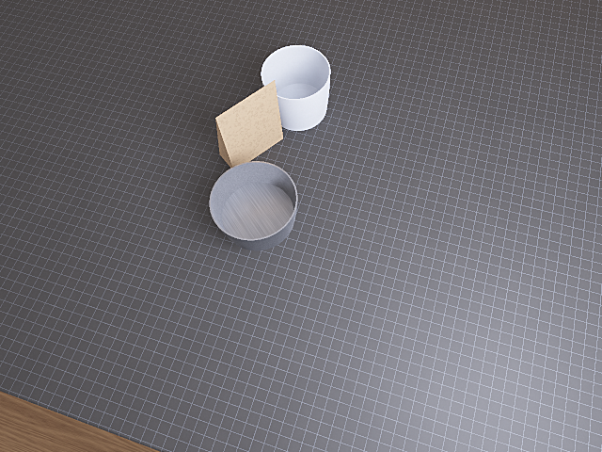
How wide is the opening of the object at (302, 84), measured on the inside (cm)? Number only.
9.7
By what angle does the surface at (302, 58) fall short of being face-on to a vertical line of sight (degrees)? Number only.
87
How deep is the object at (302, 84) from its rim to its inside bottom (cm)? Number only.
7.7
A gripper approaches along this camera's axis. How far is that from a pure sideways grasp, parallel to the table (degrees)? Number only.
66
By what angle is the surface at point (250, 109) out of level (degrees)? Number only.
90
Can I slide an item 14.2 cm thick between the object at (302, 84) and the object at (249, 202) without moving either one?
no
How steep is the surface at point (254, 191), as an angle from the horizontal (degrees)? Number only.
0
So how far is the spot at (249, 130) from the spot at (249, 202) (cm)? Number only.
10.3
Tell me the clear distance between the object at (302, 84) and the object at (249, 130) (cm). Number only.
0.6
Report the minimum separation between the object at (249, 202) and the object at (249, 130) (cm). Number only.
2.6
